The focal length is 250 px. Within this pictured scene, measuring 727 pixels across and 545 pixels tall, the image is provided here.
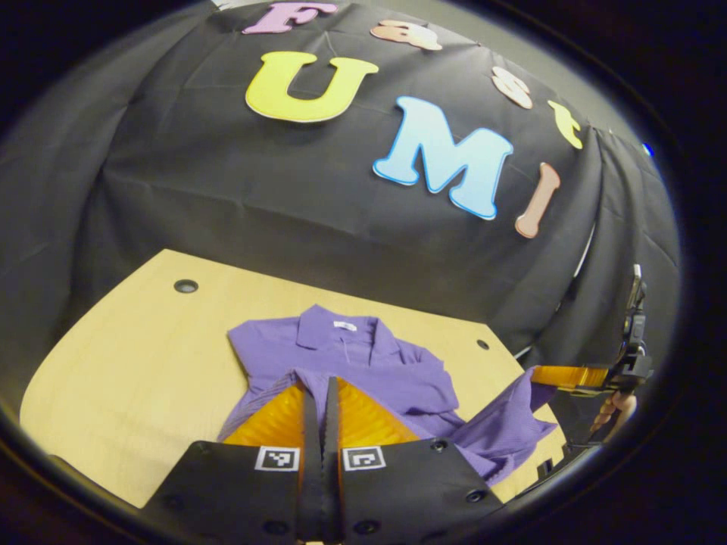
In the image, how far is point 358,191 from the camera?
2.007ft

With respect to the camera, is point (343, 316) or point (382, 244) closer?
point (343, 316)

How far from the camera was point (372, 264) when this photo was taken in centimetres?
70.0

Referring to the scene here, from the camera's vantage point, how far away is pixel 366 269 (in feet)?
2.307

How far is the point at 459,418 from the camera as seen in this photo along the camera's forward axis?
346mm

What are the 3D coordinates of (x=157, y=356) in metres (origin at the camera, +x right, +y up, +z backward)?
(-0.318, -0.154, -0.256)

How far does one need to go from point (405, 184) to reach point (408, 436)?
2.123 feet

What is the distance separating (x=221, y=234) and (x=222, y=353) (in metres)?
0.430

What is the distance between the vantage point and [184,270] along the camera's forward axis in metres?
0.495

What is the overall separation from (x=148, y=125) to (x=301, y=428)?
100.1 centimetres

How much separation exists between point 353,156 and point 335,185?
0.342ft

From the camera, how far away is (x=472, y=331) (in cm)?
79.6

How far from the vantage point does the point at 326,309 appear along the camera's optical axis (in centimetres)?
56.5

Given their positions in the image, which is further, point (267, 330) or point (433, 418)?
point (267, 330)

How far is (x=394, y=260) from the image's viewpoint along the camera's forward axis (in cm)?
70.2

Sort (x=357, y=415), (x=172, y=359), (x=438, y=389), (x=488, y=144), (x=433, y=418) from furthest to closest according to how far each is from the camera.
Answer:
(x=488, y=144), (x=438, y=389), (x=433, y=418), (x=172, y=359), (x=357, y=415)

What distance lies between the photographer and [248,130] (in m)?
0.512

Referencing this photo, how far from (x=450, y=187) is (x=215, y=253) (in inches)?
28.46

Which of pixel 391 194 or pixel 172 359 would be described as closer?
pixel 172 359

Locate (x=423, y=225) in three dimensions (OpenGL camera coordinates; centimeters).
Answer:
(17.5, 14.9, -66.7)

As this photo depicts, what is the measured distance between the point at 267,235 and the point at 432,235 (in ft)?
1.533

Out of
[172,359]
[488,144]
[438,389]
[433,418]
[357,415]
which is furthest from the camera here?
[488,144]

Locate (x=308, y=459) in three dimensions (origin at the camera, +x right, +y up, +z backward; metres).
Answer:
(-0.016, -0.079, -0.063)
